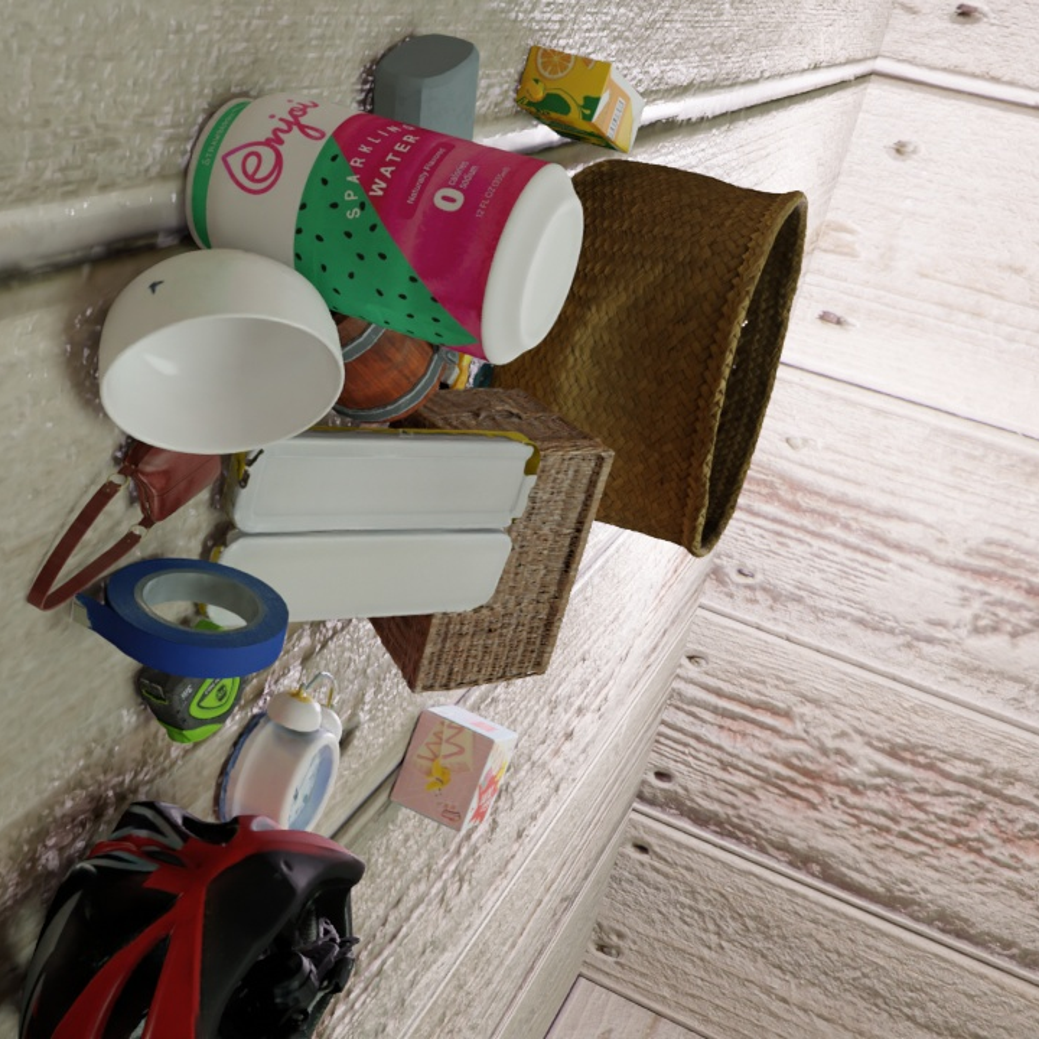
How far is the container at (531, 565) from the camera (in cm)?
92.1
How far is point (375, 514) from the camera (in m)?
0.77
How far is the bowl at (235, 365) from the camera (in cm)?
58.0
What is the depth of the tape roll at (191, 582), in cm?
65.0
